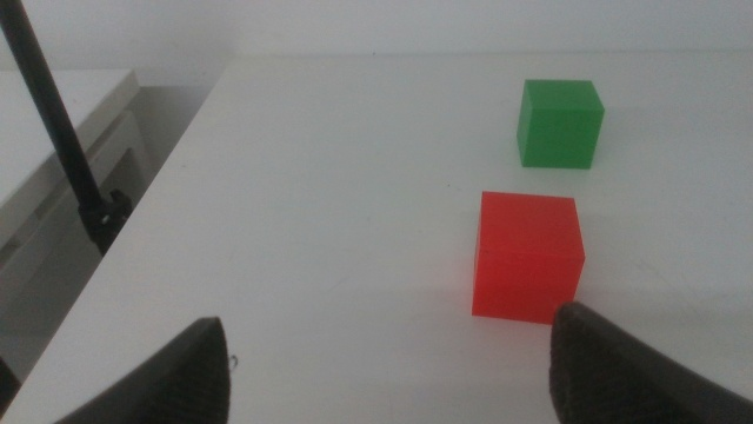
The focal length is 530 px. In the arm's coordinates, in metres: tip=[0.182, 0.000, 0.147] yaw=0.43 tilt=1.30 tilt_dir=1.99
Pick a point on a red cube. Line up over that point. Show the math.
Red cube: pixel (528, 258)
Where the gripper would land: below the picture
Gap right in the picture ~ 0.074 m
Gap up in the picture ~ 0.125 m
Picture right, in the arm's axes = (cos(yaw), sin(yaw)) = (cos(0.43), sin(0.43)) = (0.909, 0.417)
Picture up, in the arm's axes = (-sin(yaw), cos(yaw)) = (-0.417, 0.909)
Move = gap right * picture right + gap up * picture up = 0.074 * (0.909, 0.417) + 0.125 * (-0.417, 0.909) = (0.015, 0.144) m
Goal = tip + move = (0.182, 0.000) + (0.015, 0.144) = (0.197, 0.144) m
Distance to move = sqrt(0.015**2 + 0.144**2) = 0.145 m
Lined up before the move (within 0.02 m)? 0.145 >= 0.02, so no
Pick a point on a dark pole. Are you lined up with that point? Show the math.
Dark pole: pixel (59, 131)
Where the gripper would land: below the picture
Gap right in the picture ~ -0.236 m
Gap up in the picture ~ 0.280 m
Picture right, in the arm's axes = (cos(yaw), sin(yaw)) = (cos(0.43), sin(0.43)) = (0.909, 0.417)
Picture up, in the arm's axes = (-sin(yaw), cos(yaw)) = (-0.417, 0.909)
Move = gap right * picture right + gap up * picture up = -0.236 * (0.909, 0.417) + 0.280 * (-0.417, 0.909) = (-0.331, 0.156) m
Goal = tip + move = (0.182, 0.000) + (-0.331, 0.156) = (-0.149, 0.156) m
Distance to move = sqrt((-0.331)**2 + 0.156**2) = 0.366 m
Lined up (within 0.02 m)? 0.366 >= 0.02, so no
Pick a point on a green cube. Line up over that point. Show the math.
Green cube: pixel (561, 123)
Where the gripper would land: below the picture
Gap right in the picture ~ 0.135 m
Gap up in the picture ~ 0.277 m
Picture right, in the arm's axes = (cos(yaw), sin(yaw)) = (cos(0.43), sin(0.43)) = (0.909, 0.417)
Picture up, in the arm's axes = (-sin(yaw), cos(yaw)) = (-0.417, 0.909)
Move = gap right * picture right + gap up * picture up = 0.135 * (0.909, 0.417) + 0.277 * (-0.417, 0.909) = (0.007, 0.308) m
Goal = tip + move = (0.182, 0.000) + (0.007, 0.308) = (0.189, 0.308) m
Distance to move = sqrt(0.007**2 + 0.308**2) = 0.308 m
Lined up before the move (within 0.02 m)? 0.308 >= 0.02, so no
